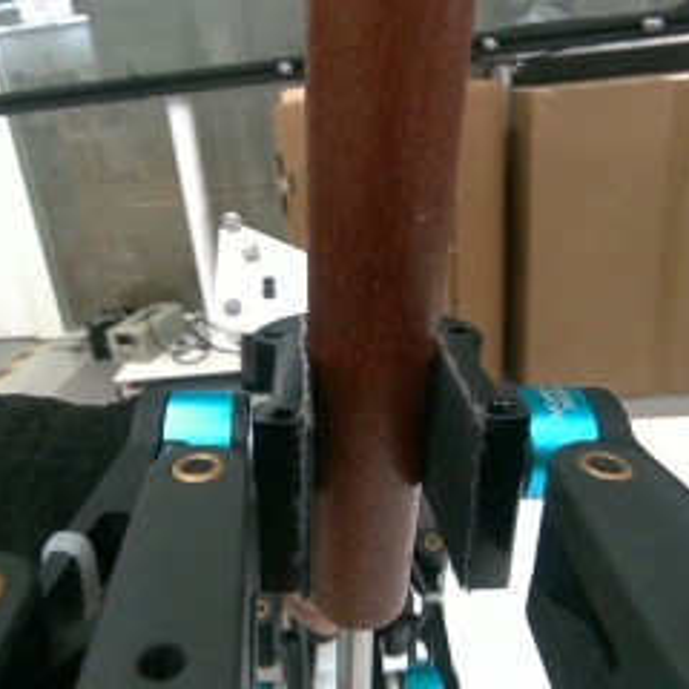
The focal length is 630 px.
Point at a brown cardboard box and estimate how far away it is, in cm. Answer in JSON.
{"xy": [667, 165], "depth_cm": 164.2}
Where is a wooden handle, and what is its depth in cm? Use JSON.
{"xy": [388, 47], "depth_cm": 7.1}
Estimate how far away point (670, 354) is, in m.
1.835
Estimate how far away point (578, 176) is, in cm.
166.8
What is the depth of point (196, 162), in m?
2.227
